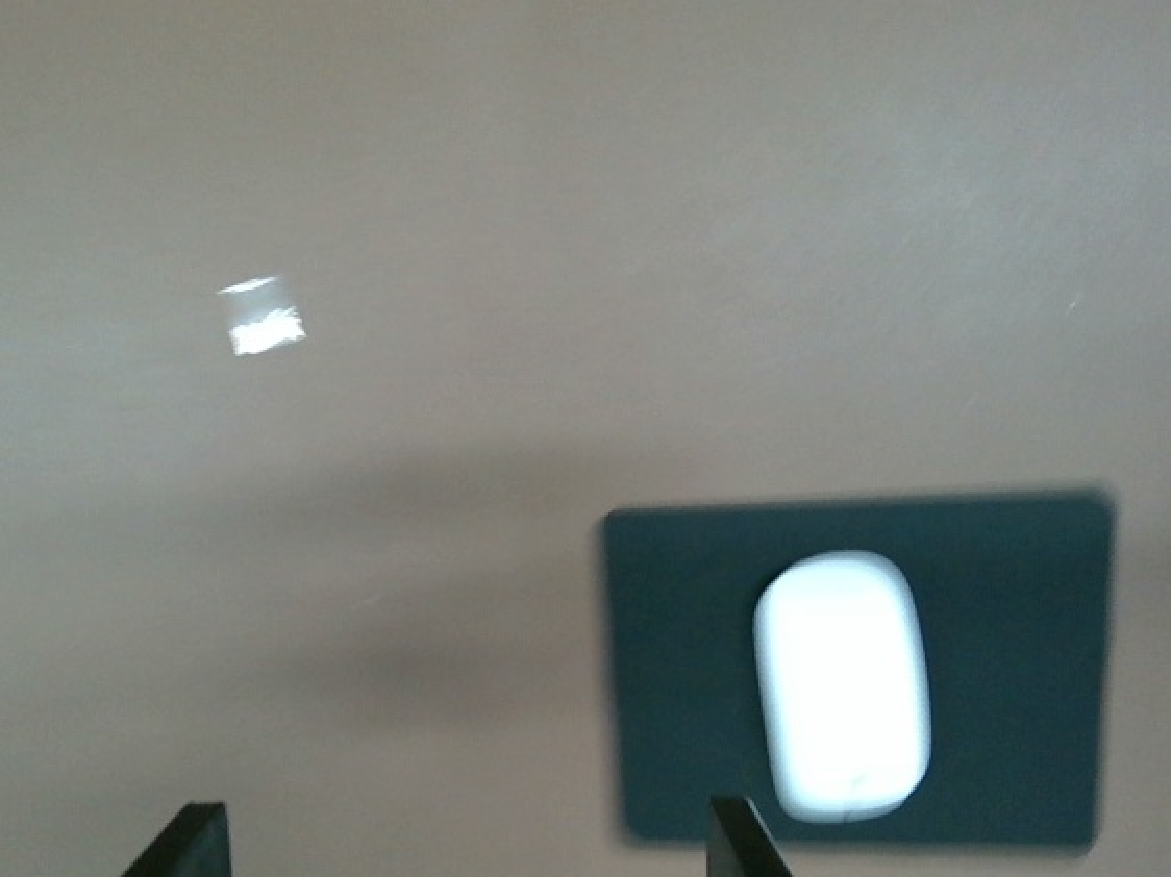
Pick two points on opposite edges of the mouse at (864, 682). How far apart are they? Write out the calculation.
Actual size ~ 6.9 cm
Edge pixels: (760, 698), (925, 674)
Size in pixels = sqrt((925 - 760)**2 + (698 - 674)**2) = 167 px
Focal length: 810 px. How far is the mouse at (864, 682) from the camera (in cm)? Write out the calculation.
Depth = focal length * actual size / size in pixels = 810 * 6.9 / 167 = 33.5 cm
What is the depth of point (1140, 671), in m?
0.33
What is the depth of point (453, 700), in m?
0.38
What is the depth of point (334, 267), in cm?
34.8
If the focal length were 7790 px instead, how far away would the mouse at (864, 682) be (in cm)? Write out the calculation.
Depth = focal length * actual size / size in pixels = 7790 * 6.9 / 167 = 321.9 cm
